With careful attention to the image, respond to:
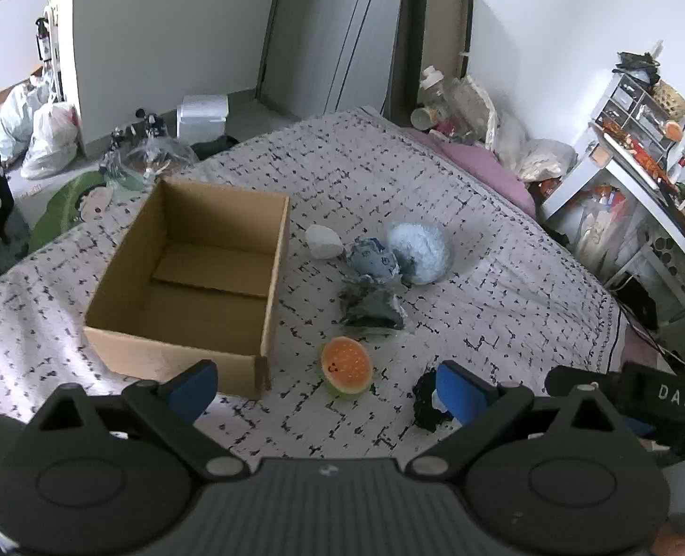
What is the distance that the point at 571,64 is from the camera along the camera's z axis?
0.729m

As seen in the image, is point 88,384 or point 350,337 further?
point 350,337

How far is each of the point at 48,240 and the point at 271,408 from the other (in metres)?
1.014

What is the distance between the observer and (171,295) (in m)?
0.358

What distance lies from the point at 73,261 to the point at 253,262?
0.233m

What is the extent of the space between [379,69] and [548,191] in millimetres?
788

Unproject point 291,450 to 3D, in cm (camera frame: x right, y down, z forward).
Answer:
(-4.6, 15.8, 29.0)

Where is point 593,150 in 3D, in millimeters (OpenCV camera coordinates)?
(488, -246, 518)

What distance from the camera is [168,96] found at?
1198mm

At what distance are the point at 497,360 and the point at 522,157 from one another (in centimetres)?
62.0

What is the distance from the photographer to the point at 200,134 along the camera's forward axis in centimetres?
119.9

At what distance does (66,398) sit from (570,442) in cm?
12.5

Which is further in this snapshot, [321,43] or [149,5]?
[321,43]

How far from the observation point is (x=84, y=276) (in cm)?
33.4

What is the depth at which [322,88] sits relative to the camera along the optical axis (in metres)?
1.366

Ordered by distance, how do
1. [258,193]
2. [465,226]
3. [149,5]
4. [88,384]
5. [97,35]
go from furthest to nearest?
[149,5] → [97,35] → [465,226] → [258,193] → [88,384]

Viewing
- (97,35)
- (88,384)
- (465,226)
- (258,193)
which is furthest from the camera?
(97,35)

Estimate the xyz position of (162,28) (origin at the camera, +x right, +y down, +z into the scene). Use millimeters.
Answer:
(-662, -941, 937)

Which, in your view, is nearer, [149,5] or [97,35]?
[97,35]

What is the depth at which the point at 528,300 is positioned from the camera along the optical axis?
1.595ft

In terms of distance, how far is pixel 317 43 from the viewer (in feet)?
4.081

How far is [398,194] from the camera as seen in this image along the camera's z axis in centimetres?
57.2

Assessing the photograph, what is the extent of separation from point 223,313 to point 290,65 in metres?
1.449
